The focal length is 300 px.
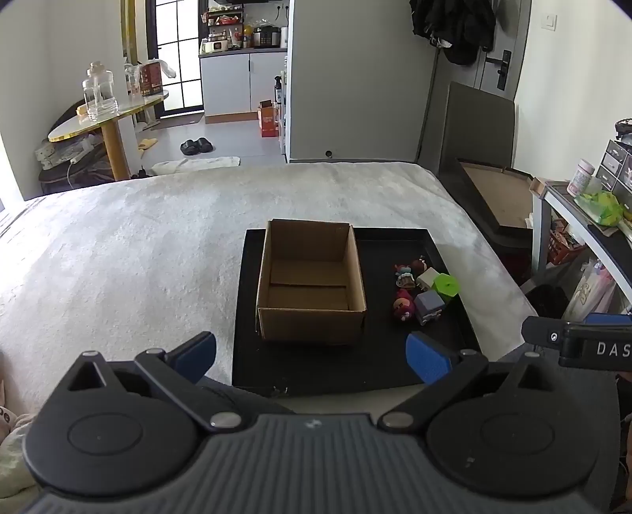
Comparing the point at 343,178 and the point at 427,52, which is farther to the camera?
the point at 427,52

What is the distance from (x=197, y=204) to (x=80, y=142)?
1.20 meters

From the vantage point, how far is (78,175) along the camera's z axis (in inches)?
44.73

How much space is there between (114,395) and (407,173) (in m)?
0.98

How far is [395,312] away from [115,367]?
1.525 feet

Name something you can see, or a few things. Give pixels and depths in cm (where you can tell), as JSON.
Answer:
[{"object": "white blanket", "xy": [158, 237], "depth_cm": 63.7}, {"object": "cardboard box", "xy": [310, 281], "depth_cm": 53.6}, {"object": "black tray", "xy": [450, 340]}]

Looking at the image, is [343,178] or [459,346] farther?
[343,178]

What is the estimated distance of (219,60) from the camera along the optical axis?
84.55 inches

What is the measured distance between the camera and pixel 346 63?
1420 millimetres

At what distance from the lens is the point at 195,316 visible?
48.2 centimetres

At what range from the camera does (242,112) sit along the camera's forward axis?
2573 mm

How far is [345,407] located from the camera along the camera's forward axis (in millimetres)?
386

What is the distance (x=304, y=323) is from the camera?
401 mm

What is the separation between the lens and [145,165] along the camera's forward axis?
6.301ft

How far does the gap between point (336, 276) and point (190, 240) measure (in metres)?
0.34

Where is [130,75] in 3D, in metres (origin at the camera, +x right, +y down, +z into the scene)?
(-0.805, -0.838, 0.916)

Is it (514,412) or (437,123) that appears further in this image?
(437,123)

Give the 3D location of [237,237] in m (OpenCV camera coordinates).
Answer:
(-0.167, -0.060, 0.645)
